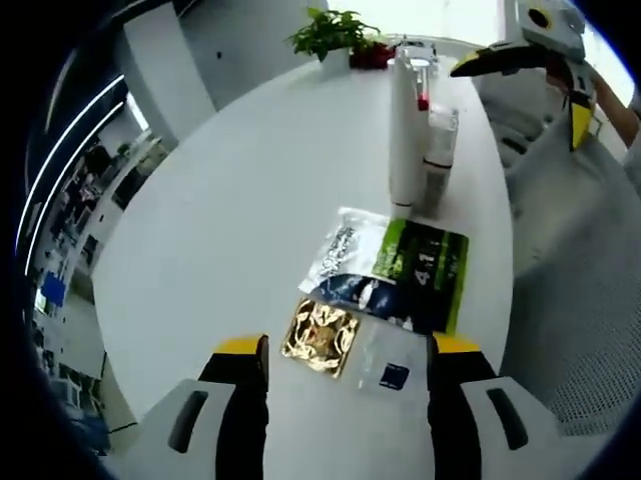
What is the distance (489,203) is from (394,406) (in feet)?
0.877

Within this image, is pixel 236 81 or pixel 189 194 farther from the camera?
pixel 236 81

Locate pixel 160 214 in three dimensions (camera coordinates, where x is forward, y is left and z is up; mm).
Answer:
(388, 455, 83)

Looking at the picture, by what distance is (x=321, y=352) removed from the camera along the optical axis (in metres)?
0.183

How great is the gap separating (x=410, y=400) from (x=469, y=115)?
562 millimetres

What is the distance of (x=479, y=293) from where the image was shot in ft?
0.592

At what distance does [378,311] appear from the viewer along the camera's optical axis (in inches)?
7.57

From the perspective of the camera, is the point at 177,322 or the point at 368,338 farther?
the point at 177,322

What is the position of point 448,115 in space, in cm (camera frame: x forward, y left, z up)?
(14.6, -9.7, 11.8)

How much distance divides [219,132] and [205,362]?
72.7 cm

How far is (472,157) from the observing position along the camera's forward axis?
284 millimetres

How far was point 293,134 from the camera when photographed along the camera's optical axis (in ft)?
1.363

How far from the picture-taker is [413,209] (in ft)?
0.742

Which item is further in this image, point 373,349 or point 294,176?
point 294,176

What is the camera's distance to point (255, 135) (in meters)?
0.466

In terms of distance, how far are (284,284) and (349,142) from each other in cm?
27.4

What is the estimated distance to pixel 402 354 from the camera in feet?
0.553

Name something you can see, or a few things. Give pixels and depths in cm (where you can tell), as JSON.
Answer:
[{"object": "small clear sachet", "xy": [386, 363]}, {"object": "round white table", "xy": [230, 200], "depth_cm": 33.2}, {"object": "green-and-silver sachet", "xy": [396, 265], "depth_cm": 21.2}, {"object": "potted plant", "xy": [336, 30]}, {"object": "gold foil sachet", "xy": [321, 336], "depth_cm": 19.1}]
